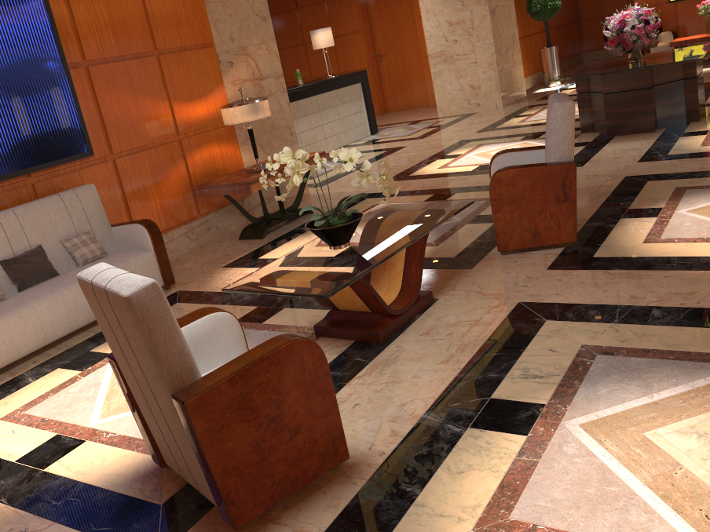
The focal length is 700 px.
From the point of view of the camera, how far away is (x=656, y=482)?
7.62 ft

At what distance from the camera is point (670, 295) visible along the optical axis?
3.64m

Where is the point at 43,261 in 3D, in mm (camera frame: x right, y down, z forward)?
(-2232, -31, 4966)

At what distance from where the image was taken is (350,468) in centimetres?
274

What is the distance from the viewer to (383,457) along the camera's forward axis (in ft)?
9.07

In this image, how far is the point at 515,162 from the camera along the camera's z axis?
5099 millimetres

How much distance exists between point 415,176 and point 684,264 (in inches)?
168

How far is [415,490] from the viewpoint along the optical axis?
2.53 meters

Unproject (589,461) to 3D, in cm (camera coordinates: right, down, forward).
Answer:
(82, 69, 249)

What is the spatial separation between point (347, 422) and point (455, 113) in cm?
1076

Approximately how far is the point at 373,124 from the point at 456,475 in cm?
1036

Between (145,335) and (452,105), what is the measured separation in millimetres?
11509

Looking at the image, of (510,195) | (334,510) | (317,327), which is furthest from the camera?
(510,195)

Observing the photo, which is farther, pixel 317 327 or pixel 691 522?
pixel 317 327

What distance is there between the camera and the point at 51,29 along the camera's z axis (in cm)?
539

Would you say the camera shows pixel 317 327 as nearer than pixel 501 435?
No

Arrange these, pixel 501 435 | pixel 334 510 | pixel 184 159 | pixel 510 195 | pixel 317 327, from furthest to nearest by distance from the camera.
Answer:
pixel 184 159, pixel 510 195, pixel 317 327, pixel 501 435, pixel 334 510

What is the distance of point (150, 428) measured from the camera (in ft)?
9.27

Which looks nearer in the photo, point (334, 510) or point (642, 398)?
point (334, 510)

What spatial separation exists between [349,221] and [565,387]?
149 centimetres

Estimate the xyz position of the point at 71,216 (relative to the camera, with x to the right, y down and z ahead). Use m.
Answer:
(-2.17, -0.38, 5.29)

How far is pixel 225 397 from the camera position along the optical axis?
7.69 ft

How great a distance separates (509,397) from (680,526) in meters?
0.96
